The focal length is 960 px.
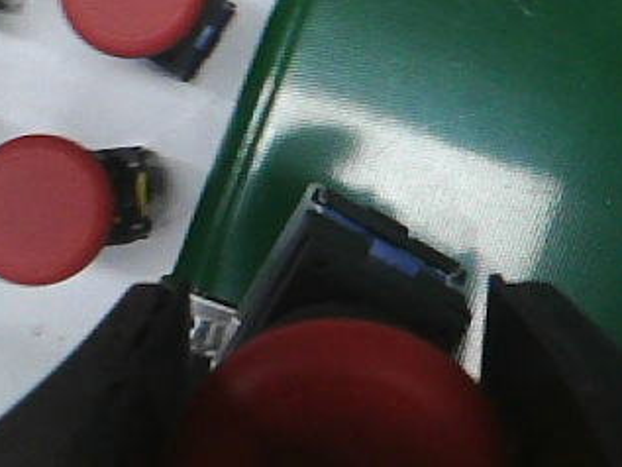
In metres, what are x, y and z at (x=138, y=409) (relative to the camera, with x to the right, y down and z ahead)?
(-0.017, 0.017, 0.098)

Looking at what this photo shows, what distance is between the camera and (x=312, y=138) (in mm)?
250

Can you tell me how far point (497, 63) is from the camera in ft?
0.818

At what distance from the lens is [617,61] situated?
0.818ft

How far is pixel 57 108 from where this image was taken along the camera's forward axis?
317 mm

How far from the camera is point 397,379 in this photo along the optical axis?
0.337 ft

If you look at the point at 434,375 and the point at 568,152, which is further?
the point at 568,152

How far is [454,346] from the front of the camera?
15.7 centimetres

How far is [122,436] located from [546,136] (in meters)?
0.184

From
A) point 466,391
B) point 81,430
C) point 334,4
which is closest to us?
point 81,430

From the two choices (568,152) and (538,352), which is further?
(568,152)

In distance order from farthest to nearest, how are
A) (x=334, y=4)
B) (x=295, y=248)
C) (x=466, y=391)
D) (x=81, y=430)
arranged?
1. (x=334, y=4)
2. (x=295, y=248)
3. (x=466, y=391)
4. (x=81, y=430)

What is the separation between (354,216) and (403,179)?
0.094 metres

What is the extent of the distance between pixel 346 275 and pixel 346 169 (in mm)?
103

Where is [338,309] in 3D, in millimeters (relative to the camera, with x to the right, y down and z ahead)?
(4, 11, 145)

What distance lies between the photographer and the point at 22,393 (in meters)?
0.325

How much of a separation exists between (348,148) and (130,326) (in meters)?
0.148

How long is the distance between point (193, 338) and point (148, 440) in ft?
0.490

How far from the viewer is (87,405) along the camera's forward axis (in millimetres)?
90

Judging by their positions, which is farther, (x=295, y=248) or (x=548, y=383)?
(x=295, y=248)

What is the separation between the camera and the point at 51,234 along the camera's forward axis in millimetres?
246

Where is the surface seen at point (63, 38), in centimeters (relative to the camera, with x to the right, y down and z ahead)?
(-8.2, -6.4, 31.5)

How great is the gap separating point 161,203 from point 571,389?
0.783 feet
